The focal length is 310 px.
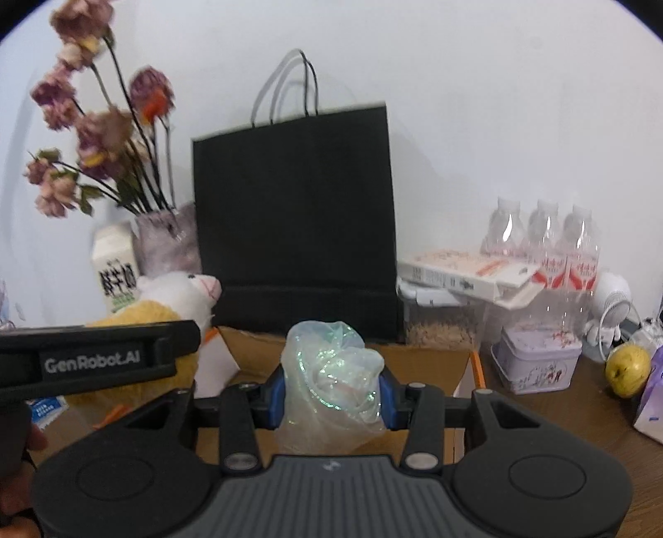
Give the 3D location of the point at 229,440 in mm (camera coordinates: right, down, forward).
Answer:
(-24, 33, 63)

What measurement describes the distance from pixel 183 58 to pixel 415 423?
24.52 inches

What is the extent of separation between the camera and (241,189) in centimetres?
33.5

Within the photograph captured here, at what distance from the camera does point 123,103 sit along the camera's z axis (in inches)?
16.72

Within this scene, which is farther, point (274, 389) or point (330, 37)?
point (330, 37)

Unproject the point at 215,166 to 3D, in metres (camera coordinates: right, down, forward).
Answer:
(-0.143, -0.162, 0.333)

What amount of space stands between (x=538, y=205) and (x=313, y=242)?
0.311 meters

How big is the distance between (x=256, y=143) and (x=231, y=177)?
0.170ft

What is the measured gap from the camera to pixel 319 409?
11.0 cm

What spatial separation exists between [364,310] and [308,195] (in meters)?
0.141

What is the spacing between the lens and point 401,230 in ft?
1.382

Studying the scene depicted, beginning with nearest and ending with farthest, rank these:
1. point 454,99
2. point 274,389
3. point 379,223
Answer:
1. point 274,389
2. point 379,223
3. point 454,99

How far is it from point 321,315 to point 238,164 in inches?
8.15

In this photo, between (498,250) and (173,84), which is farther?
(173,84)

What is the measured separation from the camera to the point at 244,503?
0.043 m

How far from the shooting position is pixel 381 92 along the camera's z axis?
0.351 meters

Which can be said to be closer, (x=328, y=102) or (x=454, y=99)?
(x=454, y=99)

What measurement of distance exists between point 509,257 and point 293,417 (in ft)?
1.177

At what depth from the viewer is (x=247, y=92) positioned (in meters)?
0.386

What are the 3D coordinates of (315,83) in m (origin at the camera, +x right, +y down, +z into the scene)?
(-0.026, -0.310, 0.364)

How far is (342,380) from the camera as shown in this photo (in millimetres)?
117

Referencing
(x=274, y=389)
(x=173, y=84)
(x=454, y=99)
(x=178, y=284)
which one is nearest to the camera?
(x=274, y=389)

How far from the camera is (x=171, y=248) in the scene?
0.376 meters
